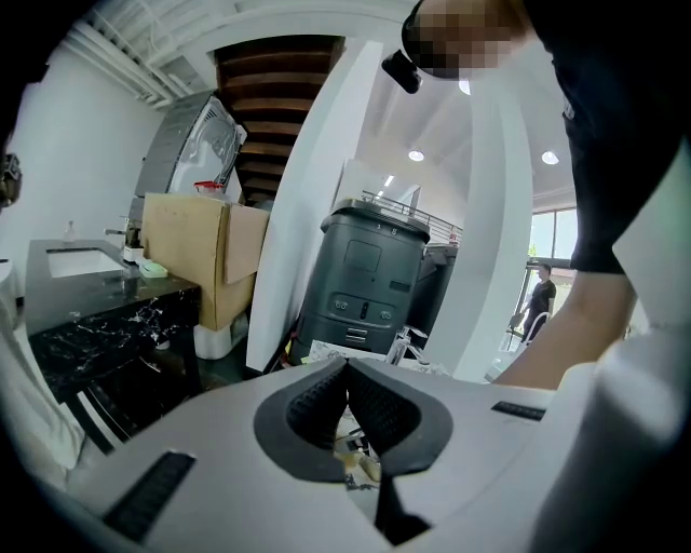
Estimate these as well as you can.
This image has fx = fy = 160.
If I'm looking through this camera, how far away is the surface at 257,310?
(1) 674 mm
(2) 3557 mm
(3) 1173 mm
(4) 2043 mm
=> 1
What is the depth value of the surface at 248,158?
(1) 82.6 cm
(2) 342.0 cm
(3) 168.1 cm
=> 3
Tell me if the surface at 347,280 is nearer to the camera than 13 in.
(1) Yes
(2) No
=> 2
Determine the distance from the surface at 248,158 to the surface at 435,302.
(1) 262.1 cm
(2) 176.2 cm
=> 1
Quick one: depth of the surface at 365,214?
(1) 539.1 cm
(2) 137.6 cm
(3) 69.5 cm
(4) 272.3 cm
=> 3
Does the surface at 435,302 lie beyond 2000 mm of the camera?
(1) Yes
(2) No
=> 2
